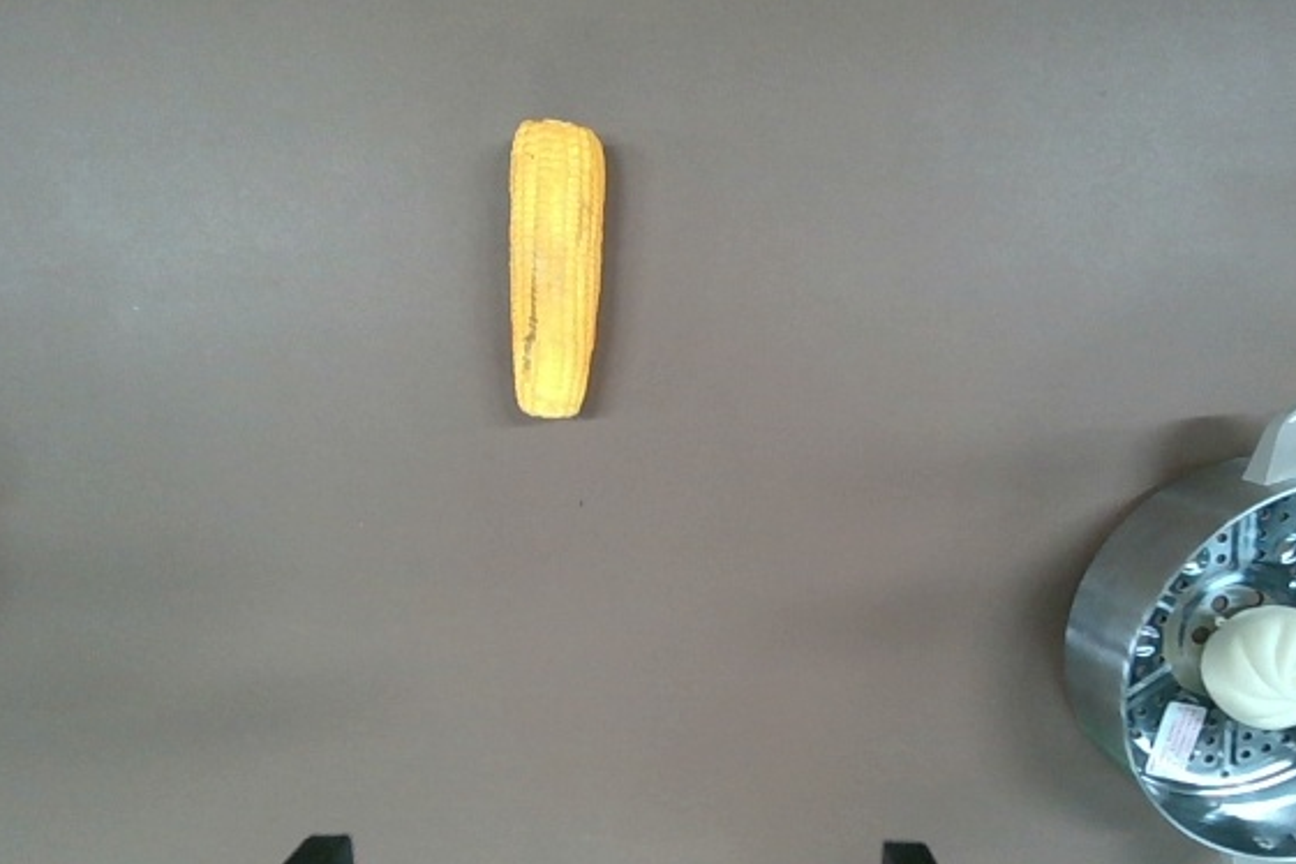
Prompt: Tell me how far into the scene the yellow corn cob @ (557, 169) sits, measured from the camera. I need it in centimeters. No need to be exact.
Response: Roughly 45 cm from the viewpoint.

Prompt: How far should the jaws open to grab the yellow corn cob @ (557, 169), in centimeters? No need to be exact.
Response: Looks like 5 cm.

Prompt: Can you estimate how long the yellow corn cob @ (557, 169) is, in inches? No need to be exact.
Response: It's 6 in long.

